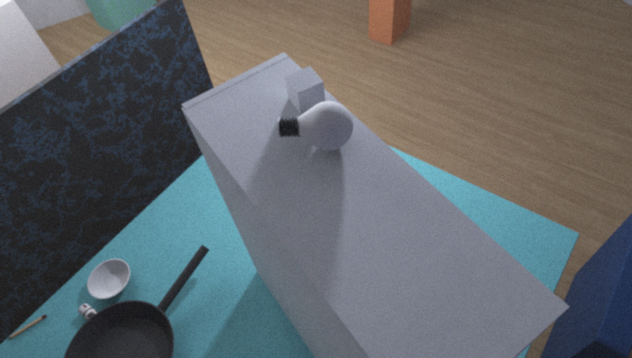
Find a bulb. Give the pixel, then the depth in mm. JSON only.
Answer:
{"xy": [320, 125], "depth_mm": 502}

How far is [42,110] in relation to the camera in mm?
1189

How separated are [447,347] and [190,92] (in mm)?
1422

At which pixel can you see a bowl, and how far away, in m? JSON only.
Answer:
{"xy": [109, 279], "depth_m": 1.080}

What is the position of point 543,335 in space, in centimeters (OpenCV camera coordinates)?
(90.9, 62.6, 174.8)

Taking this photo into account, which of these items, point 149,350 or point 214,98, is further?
point 149,350

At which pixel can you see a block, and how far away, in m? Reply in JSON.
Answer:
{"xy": [305, 89], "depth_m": 0.560}

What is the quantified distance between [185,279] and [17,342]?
1.363 feet

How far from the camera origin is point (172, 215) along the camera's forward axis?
1.182 meters

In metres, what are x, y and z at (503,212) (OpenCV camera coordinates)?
(0.470, 0.083, 1.098)

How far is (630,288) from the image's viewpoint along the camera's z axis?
122.8cm

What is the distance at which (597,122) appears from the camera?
236.6 centimetres

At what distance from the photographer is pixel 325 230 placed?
478 millimetres

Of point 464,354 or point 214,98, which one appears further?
point 214,98

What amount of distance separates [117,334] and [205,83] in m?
0.967

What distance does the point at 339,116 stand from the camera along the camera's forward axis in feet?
1.652

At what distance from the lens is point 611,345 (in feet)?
3.755

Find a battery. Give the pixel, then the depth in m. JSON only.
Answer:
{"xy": [86, 311], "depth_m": 1.012}

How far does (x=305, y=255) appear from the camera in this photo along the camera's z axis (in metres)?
0.463

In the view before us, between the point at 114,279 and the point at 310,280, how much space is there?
0.811 m

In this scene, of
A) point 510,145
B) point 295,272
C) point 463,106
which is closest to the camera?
point 295,272
